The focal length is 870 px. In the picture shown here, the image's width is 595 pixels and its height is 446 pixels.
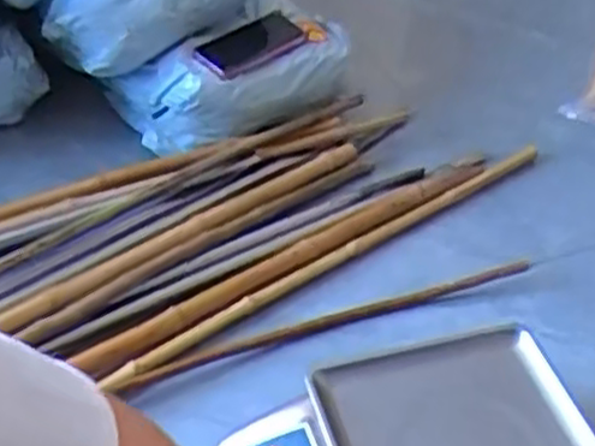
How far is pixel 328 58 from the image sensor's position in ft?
4.29

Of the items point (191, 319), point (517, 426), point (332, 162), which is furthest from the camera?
point (332, 162)

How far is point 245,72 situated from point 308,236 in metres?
0.27

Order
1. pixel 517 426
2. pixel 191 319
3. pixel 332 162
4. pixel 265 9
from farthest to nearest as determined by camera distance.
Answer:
pixel 265 9, pixel 332 162, pixel 191 319, pixel 517 426

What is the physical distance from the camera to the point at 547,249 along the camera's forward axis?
113.7 cm

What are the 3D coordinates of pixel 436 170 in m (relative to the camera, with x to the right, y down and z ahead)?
(0.191, -0.072, 1.190)

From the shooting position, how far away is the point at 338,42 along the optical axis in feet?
4.20

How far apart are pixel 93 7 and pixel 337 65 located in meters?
0.36

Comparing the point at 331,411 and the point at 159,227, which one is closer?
the point at 331,411

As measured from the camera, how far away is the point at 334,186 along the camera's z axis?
1157 mm

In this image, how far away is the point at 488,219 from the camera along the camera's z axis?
45.68 inches

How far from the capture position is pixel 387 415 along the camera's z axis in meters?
0.82

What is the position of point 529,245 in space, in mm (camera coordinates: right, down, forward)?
(305, 30, 1145)

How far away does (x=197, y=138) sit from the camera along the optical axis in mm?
1221

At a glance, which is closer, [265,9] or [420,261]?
[420,261]

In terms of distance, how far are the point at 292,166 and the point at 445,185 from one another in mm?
208

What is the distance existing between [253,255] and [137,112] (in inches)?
12.02

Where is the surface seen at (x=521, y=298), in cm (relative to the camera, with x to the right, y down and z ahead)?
(27.1, 9.2, 106.0)

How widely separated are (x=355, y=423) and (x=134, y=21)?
67.7cm

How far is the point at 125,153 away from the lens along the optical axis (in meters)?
1.26

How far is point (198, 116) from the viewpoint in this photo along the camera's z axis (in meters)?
1.22

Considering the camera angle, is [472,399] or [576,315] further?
[576,315]

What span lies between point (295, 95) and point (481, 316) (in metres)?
0.41
